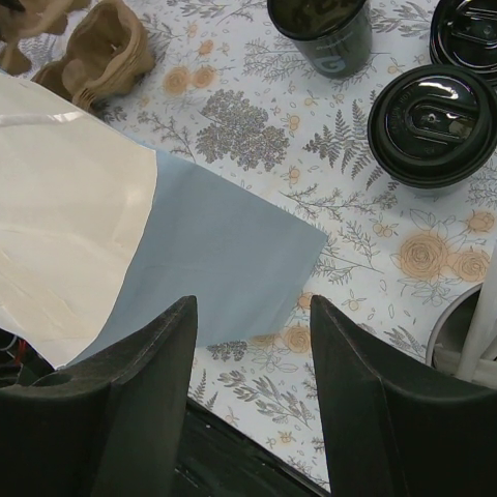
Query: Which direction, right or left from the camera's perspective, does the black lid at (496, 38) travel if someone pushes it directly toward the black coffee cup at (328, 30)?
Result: left
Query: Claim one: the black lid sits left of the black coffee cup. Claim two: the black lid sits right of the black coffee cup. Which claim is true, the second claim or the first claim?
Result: the second claim
